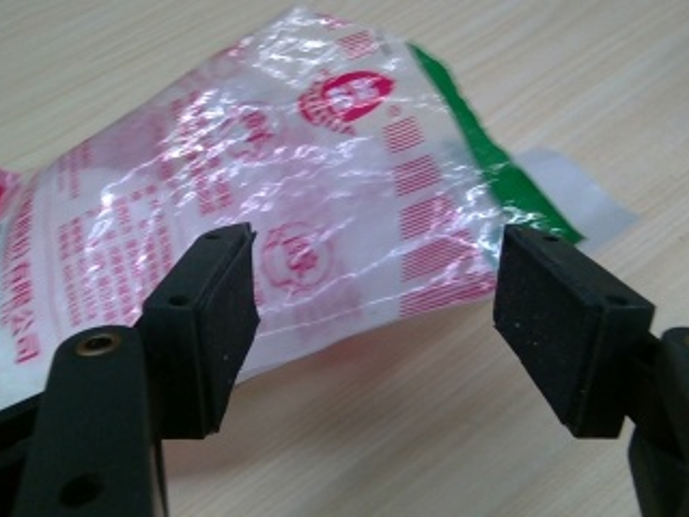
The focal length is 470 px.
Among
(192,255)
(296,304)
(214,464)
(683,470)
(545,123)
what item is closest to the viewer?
(683,470)

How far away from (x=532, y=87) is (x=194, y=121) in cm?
16.0

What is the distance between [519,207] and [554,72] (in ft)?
0.448

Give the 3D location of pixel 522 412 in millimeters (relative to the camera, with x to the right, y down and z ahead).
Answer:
(56, 48, 146)

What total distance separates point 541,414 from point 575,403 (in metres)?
0.073

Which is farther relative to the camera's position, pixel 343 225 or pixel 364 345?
pixel 364 345

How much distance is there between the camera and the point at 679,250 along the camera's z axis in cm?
16.7

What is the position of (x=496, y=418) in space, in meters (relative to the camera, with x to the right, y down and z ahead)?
(0.048, 0.050, 0.146)

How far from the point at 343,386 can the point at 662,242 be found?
5.02 inches

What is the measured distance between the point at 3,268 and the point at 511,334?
0.153 m

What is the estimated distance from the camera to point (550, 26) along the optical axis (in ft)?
0.795

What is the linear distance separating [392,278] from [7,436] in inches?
3.40

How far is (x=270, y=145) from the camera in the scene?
14.0cm

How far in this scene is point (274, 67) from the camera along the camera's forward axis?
0.149 m

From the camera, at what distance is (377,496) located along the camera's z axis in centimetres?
14.0

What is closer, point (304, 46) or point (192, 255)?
point (192, 255)

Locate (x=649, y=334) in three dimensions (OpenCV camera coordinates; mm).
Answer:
(48, 12, 73)

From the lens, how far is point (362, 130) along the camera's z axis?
0.138 metres

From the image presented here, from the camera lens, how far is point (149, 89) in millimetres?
262

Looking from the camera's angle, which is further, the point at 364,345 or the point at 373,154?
the point at 364,345

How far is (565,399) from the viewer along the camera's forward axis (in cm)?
8.1

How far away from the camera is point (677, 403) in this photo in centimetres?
6.2

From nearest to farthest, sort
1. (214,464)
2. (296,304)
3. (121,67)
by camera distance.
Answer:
(296,304)
(214,464)
(121,67)
